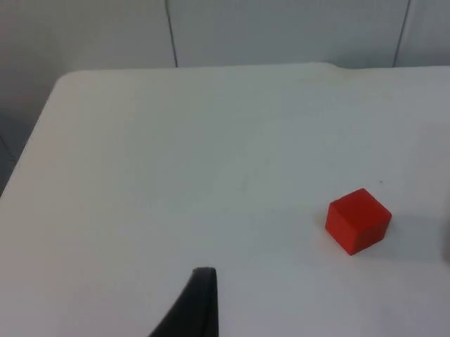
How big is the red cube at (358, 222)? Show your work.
Real size ≈ 6.9 cm
Edges: (336, 200), (377, 241)
Apparent size = √((377 - 336)² + (241 - 200)²) = 58 px
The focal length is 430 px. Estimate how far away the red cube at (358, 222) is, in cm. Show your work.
Distance from the camera = focal length · real size / apparent size = 430 · 6.9 / 58 = 51.2 cm
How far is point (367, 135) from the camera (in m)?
0.65
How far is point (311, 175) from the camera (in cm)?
59.4
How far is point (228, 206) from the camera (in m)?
0.56
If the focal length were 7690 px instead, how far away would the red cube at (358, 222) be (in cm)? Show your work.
Distance from the camera = focal length · real size / apparent size = 7690 · 6.9 / 58 = 914.8 cm
